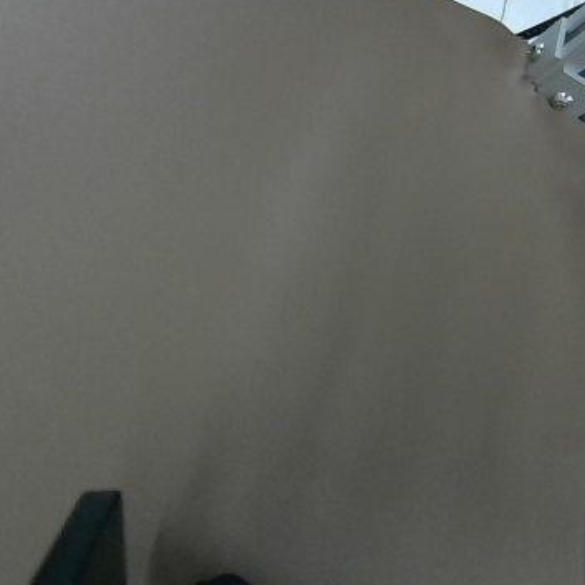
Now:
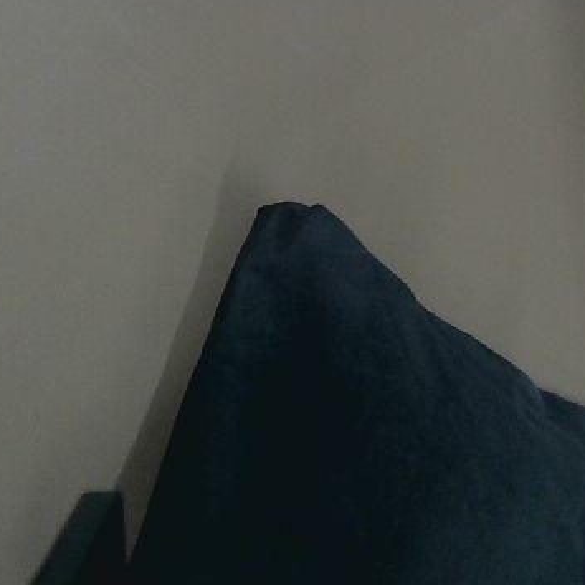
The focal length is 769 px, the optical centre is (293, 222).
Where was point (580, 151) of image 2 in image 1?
out of view
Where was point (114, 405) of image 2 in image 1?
out of view
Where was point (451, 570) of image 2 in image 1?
out of view
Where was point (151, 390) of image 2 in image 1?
out of view
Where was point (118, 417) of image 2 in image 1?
out of view
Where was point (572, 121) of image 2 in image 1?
out of view
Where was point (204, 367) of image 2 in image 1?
out of view
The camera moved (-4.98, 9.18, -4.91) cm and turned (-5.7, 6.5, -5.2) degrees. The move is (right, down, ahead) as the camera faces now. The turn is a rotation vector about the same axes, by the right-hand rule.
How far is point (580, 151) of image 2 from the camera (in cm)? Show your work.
Same point in image 1: out of view, so can't triangulate
Estimated depth: about 40.8 cm
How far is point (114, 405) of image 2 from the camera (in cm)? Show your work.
Same point in image 1: out of view, so can't triangulate
Estimated depth: about 23.4 cm
